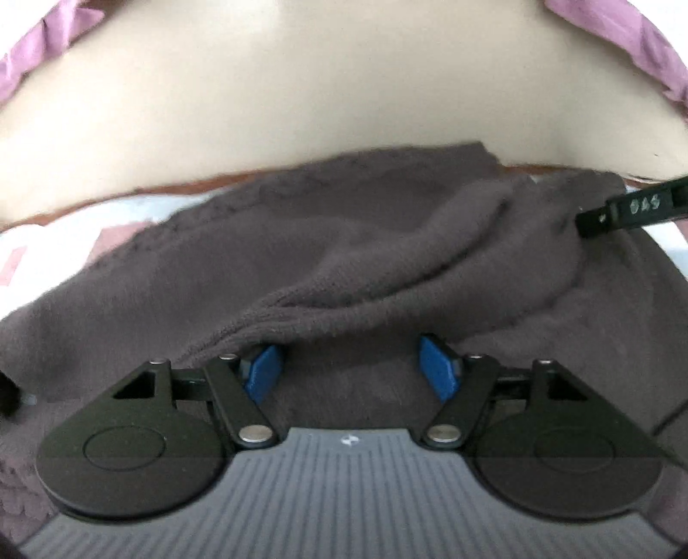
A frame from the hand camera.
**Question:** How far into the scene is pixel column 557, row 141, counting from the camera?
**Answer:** 207 millimeters

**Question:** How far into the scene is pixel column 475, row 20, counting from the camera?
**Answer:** 144 millimeters

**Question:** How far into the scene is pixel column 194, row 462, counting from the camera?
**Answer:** 51 millimeters

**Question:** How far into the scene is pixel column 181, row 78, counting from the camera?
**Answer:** 177 millimeters

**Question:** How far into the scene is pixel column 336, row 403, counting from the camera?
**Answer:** 140 millimeters

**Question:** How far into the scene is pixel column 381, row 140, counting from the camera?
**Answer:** 226 millimeters

